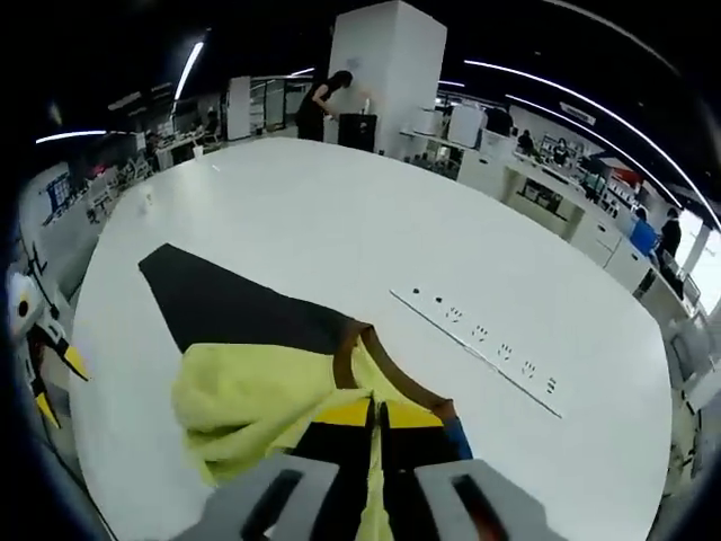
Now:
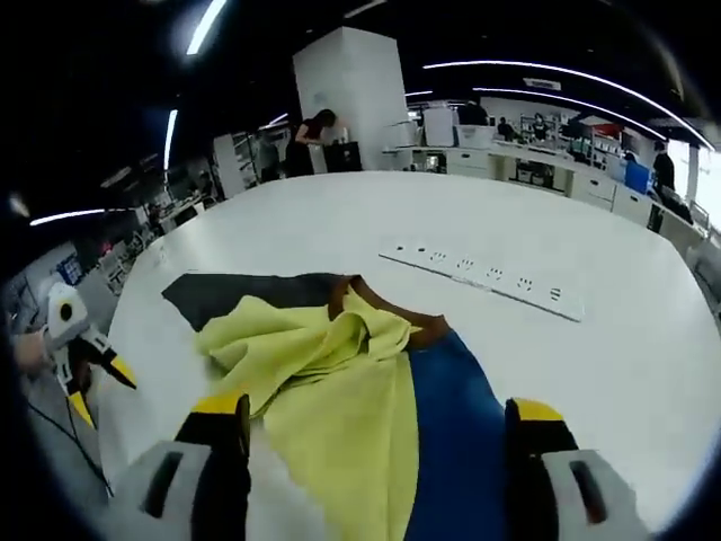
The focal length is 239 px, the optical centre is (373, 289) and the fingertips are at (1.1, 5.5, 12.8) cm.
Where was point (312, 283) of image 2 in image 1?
[316, 318]
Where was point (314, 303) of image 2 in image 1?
[316, 348]
